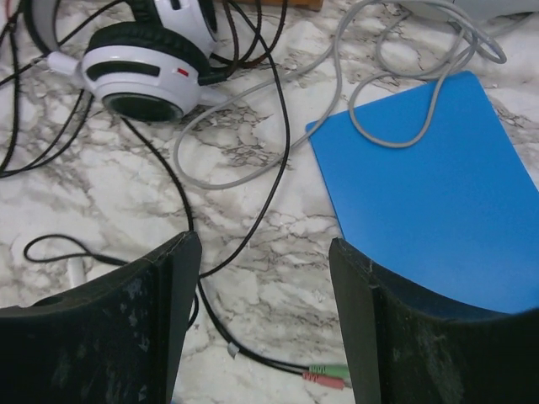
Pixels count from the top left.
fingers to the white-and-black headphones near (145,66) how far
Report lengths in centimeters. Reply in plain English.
The gap from the gripper tips to the white-and-black headphones near (145,66) is around 17.8 cm.
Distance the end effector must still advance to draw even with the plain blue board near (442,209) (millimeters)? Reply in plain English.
The fingertips would draw even with the plain blue board near (442,209) after a forward move of 92 mm.
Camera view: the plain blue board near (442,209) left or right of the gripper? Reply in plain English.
Horizontally, the plain blue board near (442,209) is offset from the gripper to the right.
